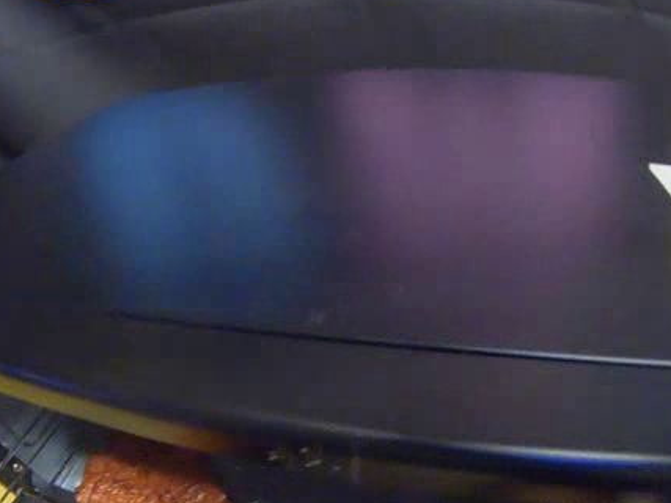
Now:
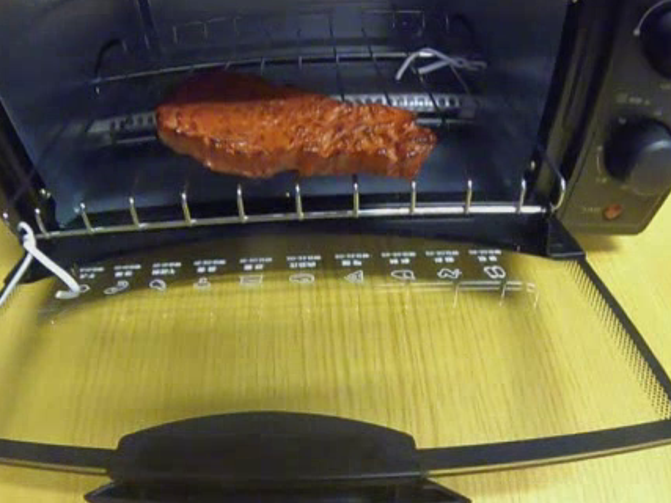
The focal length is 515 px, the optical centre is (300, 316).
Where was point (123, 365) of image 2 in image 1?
out of view
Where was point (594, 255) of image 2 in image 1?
out of view
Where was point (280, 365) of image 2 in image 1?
out of view
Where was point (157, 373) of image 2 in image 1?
out of view
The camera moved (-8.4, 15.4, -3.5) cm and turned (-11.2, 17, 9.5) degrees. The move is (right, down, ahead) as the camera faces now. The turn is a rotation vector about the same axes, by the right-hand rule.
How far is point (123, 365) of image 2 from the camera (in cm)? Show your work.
In image 1: out of view, so can't triangulate
Estimated depth ≈ 22.9 cm
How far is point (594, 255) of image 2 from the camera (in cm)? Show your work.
In image 1: out of view, so can't triangulate
Estimated depth ≈ 24.5 cm
